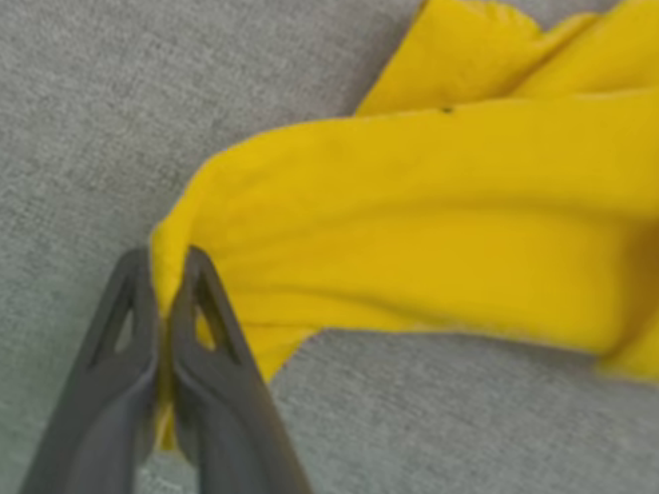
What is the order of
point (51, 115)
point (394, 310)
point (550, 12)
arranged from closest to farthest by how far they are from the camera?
point (51, 115) < point (394, 310) < point (550, 12)

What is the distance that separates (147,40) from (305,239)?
4.9cm

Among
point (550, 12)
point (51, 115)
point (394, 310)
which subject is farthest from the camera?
point (550, 12)

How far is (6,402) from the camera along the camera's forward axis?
0.110 metres

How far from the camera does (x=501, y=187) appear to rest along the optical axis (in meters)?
0.137

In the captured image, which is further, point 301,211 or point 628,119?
point 628,119

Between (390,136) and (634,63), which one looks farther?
(634,63)

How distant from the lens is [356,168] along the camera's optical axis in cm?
12.5

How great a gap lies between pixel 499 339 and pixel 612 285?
25mm

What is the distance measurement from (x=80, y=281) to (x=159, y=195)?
2.2cm

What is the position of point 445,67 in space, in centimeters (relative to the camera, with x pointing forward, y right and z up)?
(14.2, 2.3, 3.7)

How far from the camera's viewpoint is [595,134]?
14.4cm

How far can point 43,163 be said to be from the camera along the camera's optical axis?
11.2 centimetres

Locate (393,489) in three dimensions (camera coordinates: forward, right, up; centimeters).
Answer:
(13.2, 1.1, -4.6)

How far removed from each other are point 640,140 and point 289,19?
7.3 centimetres

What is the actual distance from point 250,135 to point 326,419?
0.056 m

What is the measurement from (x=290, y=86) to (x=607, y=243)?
7.0 centimetres

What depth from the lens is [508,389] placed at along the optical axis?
142 millimetres

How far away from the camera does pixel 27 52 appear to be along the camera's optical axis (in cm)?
11.2

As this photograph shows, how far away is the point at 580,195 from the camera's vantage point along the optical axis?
0.470 feet

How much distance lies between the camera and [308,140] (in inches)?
4.82

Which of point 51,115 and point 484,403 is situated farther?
point 484,403

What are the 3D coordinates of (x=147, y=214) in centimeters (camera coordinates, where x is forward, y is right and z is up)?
(11.8, -3.3, 0.6)
